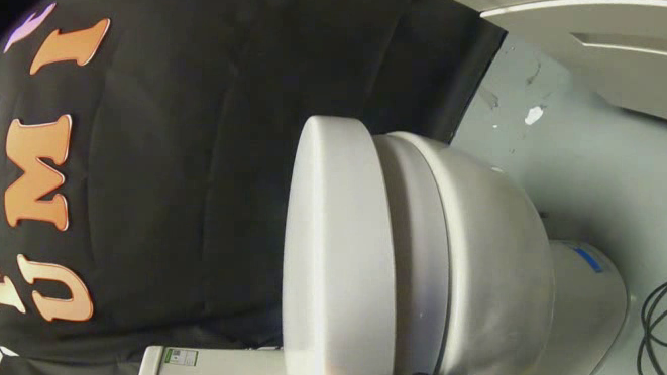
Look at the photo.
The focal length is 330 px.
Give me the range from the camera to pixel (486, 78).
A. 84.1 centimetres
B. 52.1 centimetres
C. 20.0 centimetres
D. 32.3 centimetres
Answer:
A
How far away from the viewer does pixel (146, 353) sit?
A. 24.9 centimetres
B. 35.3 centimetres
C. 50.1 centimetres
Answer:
C
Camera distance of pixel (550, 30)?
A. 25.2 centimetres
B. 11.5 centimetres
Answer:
A
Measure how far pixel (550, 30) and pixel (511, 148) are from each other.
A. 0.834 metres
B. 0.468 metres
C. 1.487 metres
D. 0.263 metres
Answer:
B
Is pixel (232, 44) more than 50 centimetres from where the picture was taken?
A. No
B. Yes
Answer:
B
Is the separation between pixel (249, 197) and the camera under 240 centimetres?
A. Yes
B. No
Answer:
A
